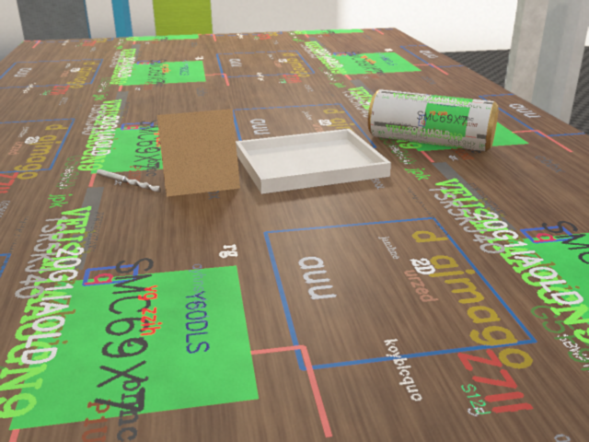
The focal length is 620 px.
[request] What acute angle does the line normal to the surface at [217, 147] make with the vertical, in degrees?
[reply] roughly 75°
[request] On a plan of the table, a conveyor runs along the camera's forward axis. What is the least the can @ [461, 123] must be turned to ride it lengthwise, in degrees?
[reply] roughly 67°
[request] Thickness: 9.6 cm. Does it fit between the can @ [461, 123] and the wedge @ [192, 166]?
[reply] yes
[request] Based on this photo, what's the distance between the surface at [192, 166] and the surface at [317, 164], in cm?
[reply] roughly 13.1 cm
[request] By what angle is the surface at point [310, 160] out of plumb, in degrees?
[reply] roughly 90°
